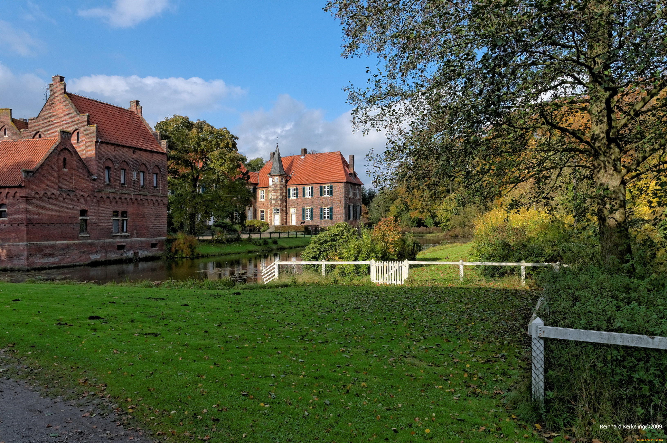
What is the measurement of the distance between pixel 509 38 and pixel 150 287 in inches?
659

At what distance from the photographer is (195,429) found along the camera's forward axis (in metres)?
4.91

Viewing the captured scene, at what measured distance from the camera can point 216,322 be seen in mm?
9742

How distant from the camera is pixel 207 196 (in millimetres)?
42500

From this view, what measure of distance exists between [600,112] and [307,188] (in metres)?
55.2

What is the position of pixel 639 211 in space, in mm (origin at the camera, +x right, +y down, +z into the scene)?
(10462, -324, 14141)

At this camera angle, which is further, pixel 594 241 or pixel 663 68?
pixel 594 241

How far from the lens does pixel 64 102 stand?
108ft

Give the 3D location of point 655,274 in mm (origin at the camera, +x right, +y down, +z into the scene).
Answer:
(6053, 1006, 7797)

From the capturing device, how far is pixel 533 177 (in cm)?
1021

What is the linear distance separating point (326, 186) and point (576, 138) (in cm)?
5237

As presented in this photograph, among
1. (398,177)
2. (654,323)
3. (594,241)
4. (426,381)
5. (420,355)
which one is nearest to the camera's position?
(654,323)

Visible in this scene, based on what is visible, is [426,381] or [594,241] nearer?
[426,381]

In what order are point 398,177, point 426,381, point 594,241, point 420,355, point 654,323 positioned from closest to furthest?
point 654,323 → point 426,381 → point 420,355 → point 398,177 → point 594,241

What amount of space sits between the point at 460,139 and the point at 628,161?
7303 millimetres

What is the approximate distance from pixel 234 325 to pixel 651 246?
945 centimetres

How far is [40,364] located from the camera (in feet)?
22.6

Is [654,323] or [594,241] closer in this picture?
[654,323]

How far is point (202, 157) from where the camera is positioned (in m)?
43.7

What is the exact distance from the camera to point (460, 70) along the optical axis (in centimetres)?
696

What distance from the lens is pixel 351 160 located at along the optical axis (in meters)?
64.2

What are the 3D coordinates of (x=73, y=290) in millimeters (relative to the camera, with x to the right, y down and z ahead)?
(-9091, 2402, 14469)

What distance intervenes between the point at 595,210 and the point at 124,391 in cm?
1102
